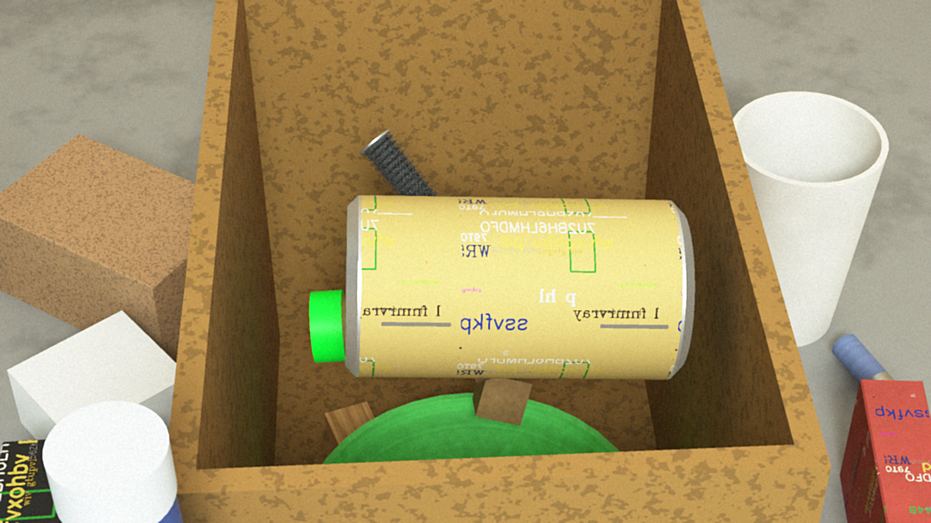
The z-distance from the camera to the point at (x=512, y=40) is seven hundred fifty millimetres.
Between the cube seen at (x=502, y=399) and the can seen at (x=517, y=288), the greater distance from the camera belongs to the cube.
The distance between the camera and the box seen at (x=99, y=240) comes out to eight hundred thirty-six millimetres.
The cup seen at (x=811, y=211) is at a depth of seven hundred eighty-eight millimetres.
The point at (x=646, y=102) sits seven hundred seventy-six millimetres from the camera.
